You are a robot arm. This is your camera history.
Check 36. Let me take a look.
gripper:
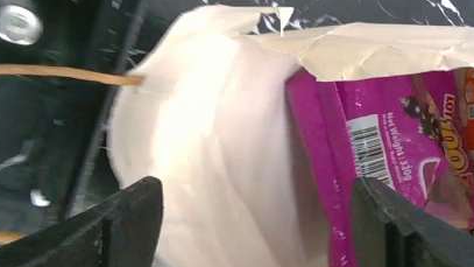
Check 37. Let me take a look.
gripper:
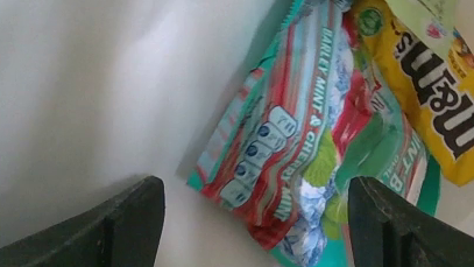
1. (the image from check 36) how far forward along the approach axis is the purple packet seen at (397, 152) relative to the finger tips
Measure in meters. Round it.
0.08
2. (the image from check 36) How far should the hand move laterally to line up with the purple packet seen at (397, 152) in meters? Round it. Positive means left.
-0.08
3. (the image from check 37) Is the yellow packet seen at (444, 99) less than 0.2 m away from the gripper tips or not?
yep
